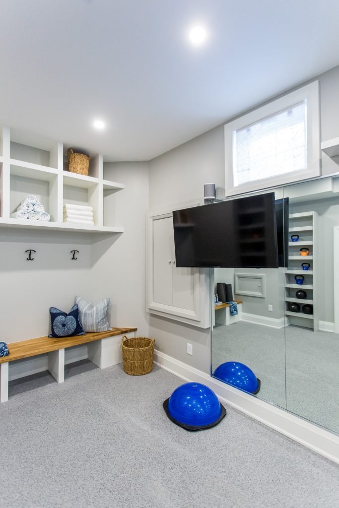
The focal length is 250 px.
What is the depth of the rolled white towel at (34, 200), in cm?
272.3
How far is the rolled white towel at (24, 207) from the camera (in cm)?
267.0
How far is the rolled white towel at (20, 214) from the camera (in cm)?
261.7
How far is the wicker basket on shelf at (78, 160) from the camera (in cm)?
303.1
